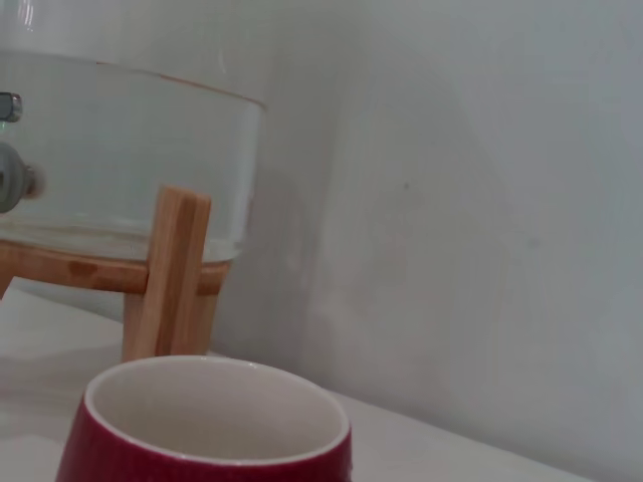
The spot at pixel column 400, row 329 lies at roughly 0.44 meters from the camera.
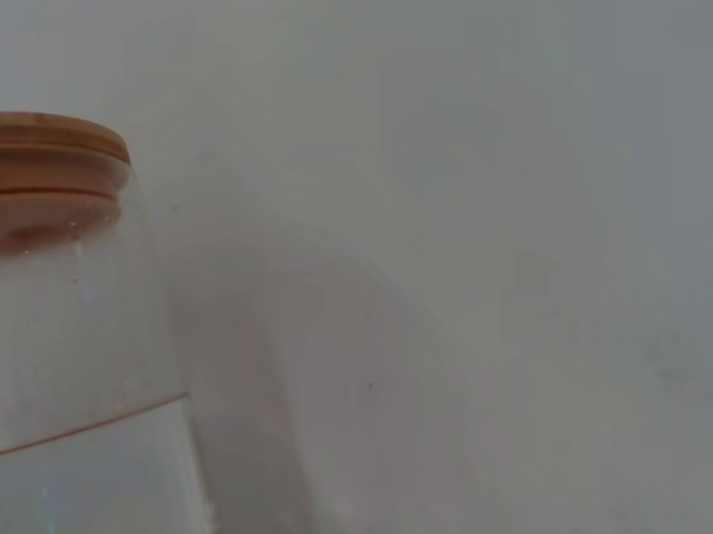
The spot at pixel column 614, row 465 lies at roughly 0.38 meters from the camera.
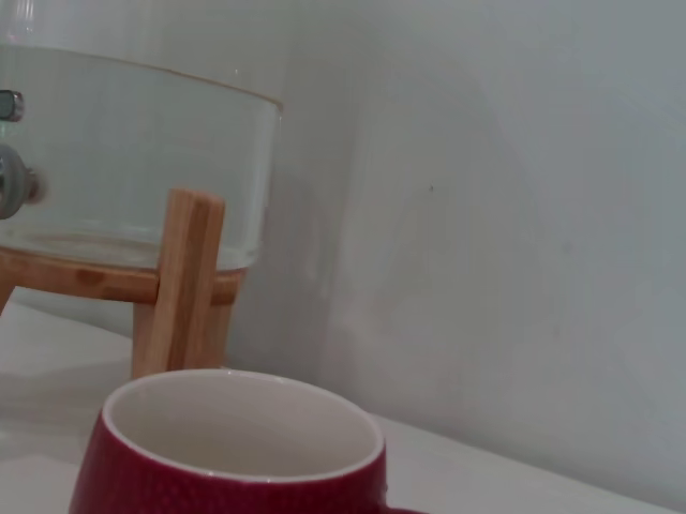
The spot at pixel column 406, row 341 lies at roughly 0.45 meters from the camera.
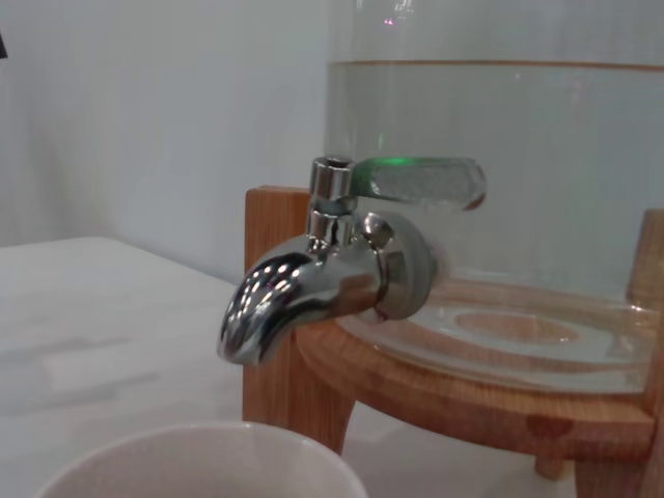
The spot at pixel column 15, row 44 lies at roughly 0.81 meters from the camera.
